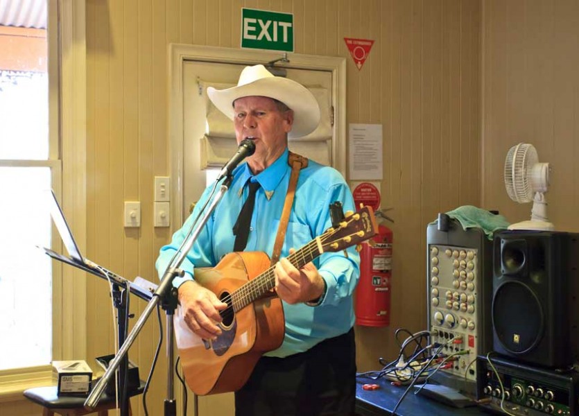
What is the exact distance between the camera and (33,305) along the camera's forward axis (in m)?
2.92

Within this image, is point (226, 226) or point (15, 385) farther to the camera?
point (15, 385)

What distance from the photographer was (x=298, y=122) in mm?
2195

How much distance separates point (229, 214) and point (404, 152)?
1.68 meters

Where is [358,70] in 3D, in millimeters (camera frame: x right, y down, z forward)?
(357, -708, 3451)

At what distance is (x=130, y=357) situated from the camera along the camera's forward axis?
2.97 m

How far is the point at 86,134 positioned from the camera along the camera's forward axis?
2916 mm

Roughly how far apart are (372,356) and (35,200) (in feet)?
6.01

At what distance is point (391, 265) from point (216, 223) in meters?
1.51

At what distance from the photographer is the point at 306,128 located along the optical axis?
7.29 ft

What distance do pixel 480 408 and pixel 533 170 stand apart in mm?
1028

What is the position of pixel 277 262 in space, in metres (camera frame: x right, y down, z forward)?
(-0.03, 0.14, 1.77)

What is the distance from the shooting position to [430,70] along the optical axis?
3.64 meters

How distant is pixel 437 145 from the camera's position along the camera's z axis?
3.67 meters

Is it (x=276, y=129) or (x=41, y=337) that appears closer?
(x=276, y=129)

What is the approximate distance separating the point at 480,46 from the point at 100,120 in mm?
2134

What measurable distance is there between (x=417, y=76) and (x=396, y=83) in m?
0.14

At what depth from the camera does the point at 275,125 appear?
2.07 metres

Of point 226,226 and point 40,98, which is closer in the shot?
point 226,226

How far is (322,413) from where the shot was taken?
6.32ft

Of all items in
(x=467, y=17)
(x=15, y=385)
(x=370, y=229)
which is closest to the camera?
(x=370, y=229)

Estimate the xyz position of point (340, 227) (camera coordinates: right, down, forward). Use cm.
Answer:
(13, 5, 167)

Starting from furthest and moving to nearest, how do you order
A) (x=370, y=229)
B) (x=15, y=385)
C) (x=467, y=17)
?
(x=467, y=17) → (x=15, y=385) → (x=370, y=229)
